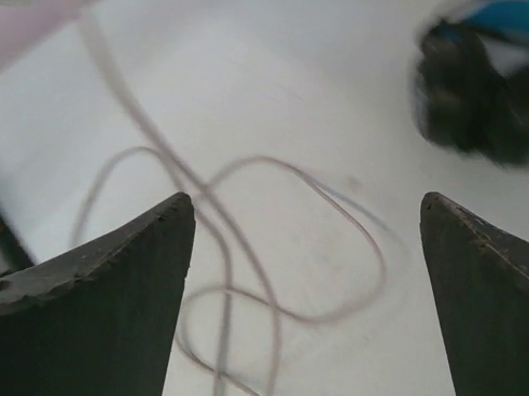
Operator: Is the straddled ear cup @ <457, 80> still farther away than 40 centimeters along the line the tool tip is pointing?
Robot: no
Operator: Is the straddled ear cup @ <457, 80> to the gripper's left or to its right?
Robot: right
